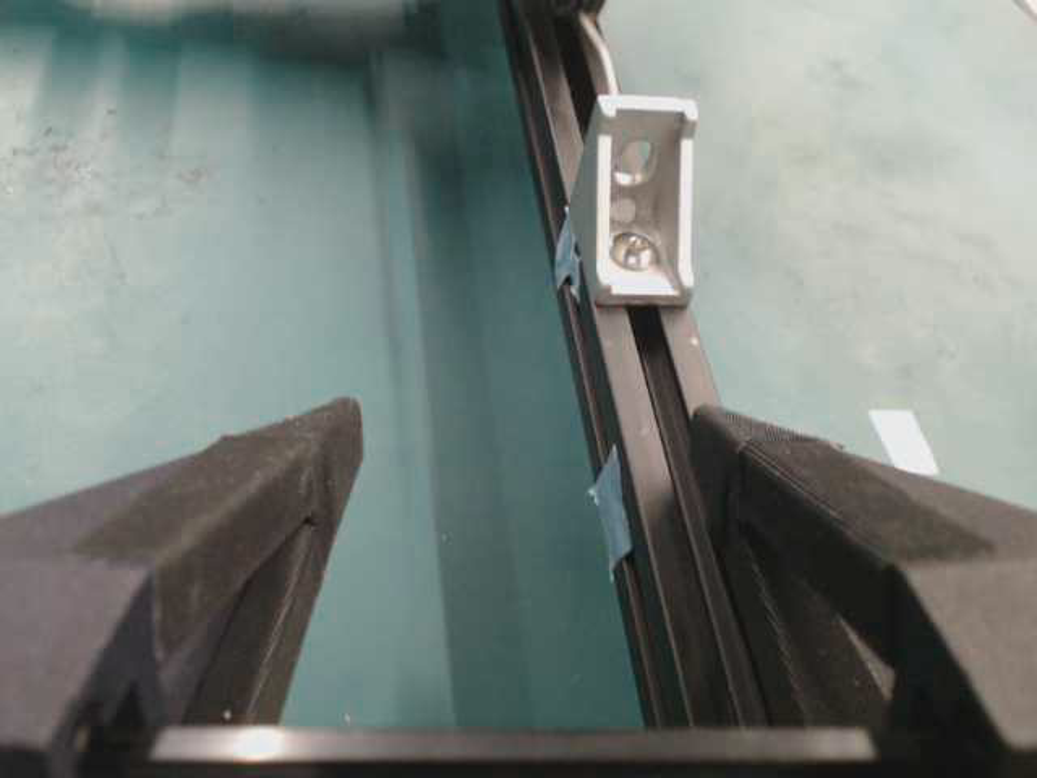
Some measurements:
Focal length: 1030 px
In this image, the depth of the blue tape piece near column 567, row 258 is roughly 21.0 cm.
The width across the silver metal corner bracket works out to 2.3 cm.
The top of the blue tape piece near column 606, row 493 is 3.0 cm above the tabletop.
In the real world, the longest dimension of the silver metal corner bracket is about 3.8 cm.
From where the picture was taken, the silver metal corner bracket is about 20.3 cm away.
